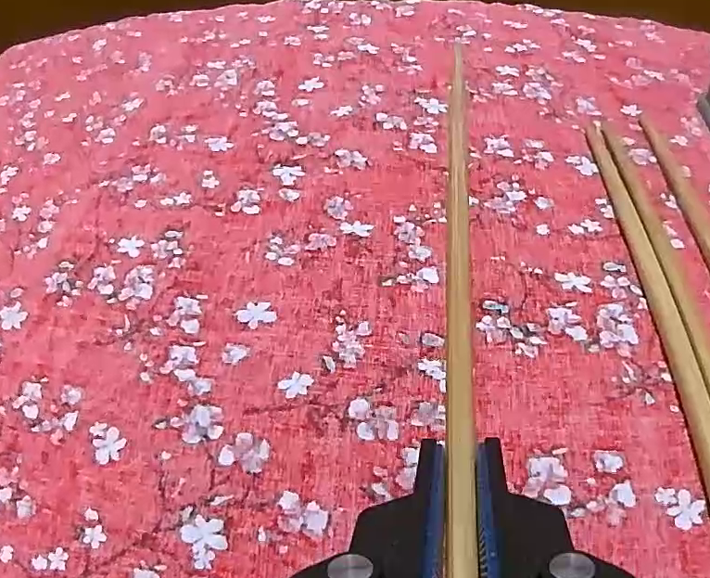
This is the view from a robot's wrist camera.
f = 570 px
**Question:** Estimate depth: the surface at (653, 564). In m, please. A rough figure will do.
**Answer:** Around 0.10 metres

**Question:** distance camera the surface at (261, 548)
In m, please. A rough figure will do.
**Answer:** Around 0.12 metres

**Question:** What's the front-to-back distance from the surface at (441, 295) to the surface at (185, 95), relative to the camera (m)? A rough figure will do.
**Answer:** Around 0.09 metres

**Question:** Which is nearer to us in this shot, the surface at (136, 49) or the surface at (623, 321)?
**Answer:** The surface at (623, 321)

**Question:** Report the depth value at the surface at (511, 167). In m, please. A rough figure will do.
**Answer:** Around 0.20 metres

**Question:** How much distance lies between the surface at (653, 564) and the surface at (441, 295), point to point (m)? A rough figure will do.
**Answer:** Around 0.09 metres

